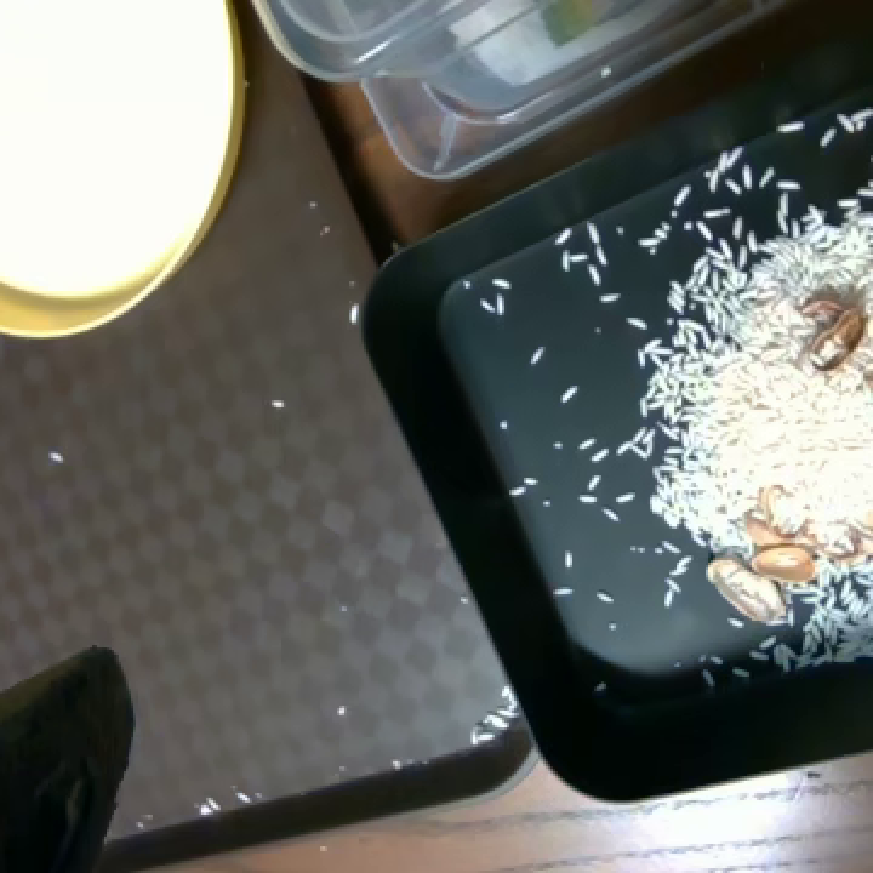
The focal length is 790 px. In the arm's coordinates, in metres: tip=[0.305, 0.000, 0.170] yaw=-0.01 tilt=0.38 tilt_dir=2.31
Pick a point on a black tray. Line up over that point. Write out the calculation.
Black tray: at (651, 738)
Where the gripper would land: (651, 461)
Offset right in the picture ≈ 0.004 m
Offset up in the picture ≈ -0.097 m
Picture right, in the arm's axes = (cos(yaw), sin(yaw)) = (cos(-0.01), sin(-0.01)) = (1.000, -0.010)
Picture up, in the arm's axes = (-sin(yaw), cos(yaw)) = (0.010, 1.000)
Move = offset right × picture right + offset up × picture up = 0.004 × (1.000, -0.010) + (-0.097) × (0.010, 1.000) = (0.003, -0.097) m
Goal = tip + move = (0.305, 0.000) + (0.003, -0.097) = (0.308, -0.097) m
Distance to move = √(0.003² + (-0.097)²) = 0.097 m
Lined up before moving (within 0.02 m)? 0.097 ≥ 0.02, so no
